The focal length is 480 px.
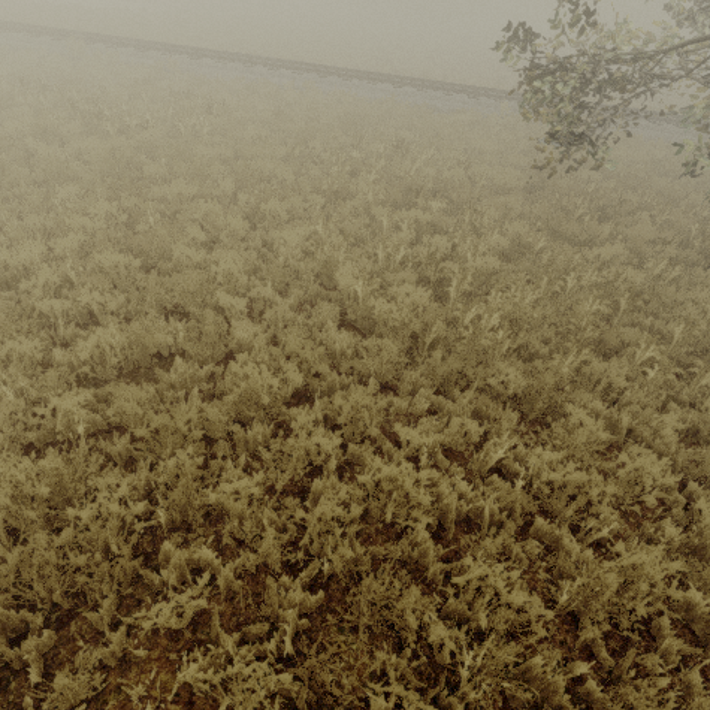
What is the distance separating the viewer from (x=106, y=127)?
37.6ft

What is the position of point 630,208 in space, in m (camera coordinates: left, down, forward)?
(-6.35, -3.40, 11.61)

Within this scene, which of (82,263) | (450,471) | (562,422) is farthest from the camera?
(82,263)

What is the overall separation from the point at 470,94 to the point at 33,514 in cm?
2246

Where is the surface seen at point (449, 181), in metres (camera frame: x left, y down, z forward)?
(-2.24, -4.19, 11.80)

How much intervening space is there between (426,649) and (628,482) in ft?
10.4

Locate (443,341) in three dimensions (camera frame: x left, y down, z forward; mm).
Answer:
(-1201, -183, 6707)

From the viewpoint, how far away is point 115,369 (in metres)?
5.60

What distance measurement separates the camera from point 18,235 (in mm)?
7123

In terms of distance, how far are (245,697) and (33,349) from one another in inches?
163

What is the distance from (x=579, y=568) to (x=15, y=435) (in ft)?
18.1

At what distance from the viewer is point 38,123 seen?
36.1 ft

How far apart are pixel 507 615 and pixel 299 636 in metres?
1.63

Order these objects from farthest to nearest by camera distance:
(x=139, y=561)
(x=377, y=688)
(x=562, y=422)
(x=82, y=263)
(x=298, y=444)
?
1. (x=82, y=263)
2. (x=562, y=422)
3. (x=298, y=444)
4. (x=139, y=561)
5. (x=377, y=688)

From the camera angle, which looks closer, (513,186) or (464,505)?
(464,505)

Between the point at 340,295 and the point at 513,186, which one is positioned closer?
the point at 340,295

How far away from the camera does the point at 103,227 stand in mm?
7815

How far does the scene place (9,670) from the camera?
3.19m

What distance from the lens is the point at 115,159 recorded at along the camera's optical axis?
32.9 feet

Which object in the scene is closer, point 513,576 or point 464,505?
point 513,576

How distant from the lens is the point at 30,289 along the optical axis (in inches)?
244
